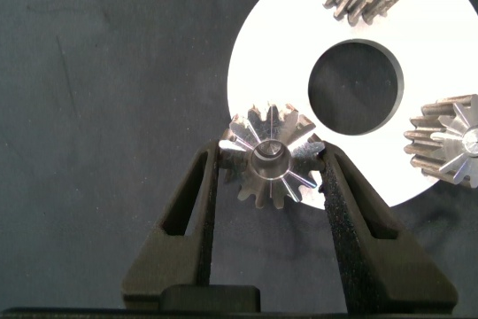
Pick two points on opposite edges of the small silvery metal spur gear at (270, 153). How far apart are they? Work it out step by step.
Physical size ≈ 4.1 cm
Edge pixels: (250, 109), (293, 200)
Size in pixels = √((293 - 250)² + (200 - 109)²) = 101 px
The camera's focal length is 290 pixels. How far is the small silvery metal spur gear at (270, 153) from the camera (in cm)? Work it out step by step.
Depth = focal length · physical size / size in pixels = 290 · 4.1 / 101 = 11.8 cm
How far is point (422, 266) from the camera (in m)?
0.069
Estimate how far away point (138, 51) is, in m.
0.165
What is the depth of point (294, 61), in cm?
15.2
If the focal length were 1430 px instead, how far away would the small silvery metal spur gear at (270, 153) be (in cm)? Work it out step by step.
Depth = focal length · physical size / size in pixels = 1430 · 4.1 / 101 = 58.0 cm
